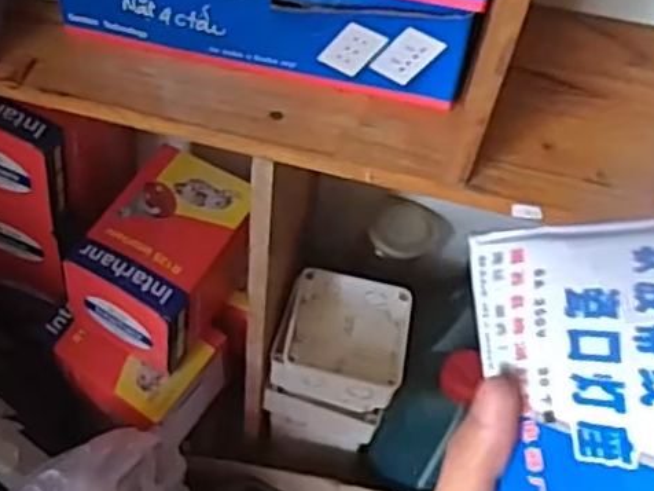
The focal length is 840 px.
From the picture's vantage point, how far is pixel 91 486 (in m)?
0.728

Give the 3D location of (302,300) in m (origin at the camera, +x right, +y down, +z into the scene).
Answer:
(-0.027, 0.055, 0.851)

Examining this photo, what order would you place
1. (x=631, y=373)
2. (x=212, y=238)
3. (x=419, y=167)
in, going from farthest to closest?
(x=212, y=238)
(x=419, y=167)
(x=631, y=373)

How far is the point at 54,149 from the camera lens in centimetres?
68.8

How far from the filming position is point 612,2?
0.651m

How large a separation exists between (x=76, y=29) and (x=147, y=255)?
229mm

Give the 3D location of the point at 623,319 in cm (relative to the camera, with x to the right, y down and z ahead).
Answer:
(9.3, 2.3, 28.5)

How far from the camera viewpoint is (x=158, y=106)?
22.68 inches

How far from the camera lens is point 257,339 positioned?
78.2 centimetres

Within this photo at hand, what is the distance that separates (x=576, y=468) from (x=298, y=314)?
0.572 metres

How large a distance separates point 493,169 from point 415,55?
89mm

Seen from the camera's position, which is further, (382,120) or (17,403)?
(17,403)

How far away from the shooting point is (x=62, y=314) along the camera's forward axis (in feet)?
2.736

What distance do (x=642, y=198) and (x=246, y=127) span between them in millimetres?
256

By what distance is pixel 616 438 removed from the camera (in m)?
0.274

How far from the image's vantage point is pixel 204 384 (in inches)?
35.56

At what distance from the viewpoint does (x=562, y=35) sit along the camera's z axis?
2.116 feet

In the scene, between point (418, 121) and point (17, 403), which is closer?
point (418, 121)

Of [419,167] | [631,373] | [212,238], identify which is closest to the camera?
[631,373]

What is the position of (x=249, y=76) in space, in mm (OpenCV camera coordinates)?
(-56, -120, 586)

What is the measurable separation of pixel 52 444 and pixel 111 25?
0.452 meters

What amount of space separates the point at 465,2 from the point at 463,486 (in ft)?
1.002

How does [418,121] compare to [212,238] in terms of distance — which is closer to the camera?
[418,121]
